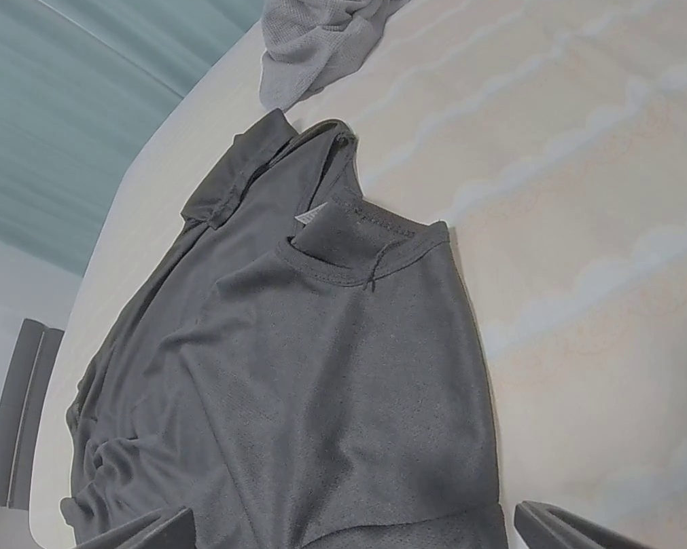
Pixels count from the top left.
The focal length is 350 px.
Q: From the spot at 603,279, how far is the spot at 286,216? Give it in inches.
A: 9
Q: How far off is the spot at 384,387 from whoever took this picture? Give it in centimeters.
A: 17
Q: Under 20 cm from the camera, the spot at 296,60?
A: No.
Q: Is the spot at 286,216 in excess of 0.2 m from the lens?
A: Yes.
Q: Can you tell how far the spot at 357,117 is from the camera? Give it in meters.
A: 0.30
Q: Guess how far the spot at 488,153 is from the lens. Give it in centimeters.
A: 19
